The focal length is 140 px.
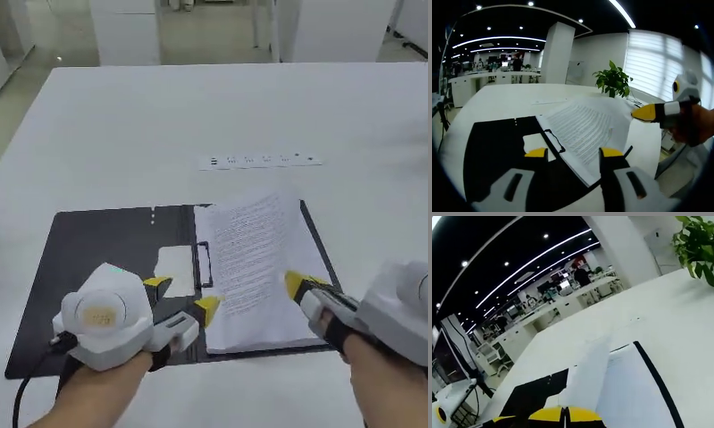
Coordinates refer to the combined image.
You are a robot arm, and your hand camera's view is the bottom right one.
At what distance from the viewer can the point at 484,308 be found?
5.354 m

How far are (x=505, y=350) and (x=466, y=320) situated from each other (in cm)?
370.8

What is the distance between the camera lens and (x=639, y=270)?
2.446 m

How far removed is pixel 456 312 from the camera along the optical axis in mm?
4060

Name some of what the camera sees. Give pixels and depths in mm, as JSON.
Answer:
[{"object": "page", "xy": [587, 373], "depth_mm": 357}]

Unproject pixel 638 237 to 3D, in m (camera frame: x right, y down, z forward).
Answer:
(1.333, -1.765, 2.242)

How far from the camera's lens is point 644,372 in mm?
254

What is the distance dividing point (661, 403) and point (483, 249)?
3.371 metres

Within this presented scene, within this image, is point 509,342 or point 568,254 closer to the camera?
point 509,342

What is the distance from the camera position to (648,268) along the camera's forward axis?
2.427 metres

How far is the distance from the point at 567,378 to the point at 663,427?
1.004 ft

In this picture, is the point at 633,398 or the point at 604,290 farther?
the point at 604,290

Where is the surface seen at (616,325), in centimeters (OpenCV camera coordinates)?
(17.7, 1.0, 55.8)

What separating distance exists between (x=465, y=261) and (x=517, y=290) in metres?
3.602

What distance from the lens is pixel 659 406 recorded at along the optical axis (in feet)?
0.540

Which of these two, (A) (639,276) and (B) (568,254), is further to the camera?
(B) (568,254)

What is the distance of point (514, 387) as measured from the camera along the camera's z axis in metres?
0.497

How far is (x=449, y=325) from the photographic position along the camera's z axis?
3342 millimetres
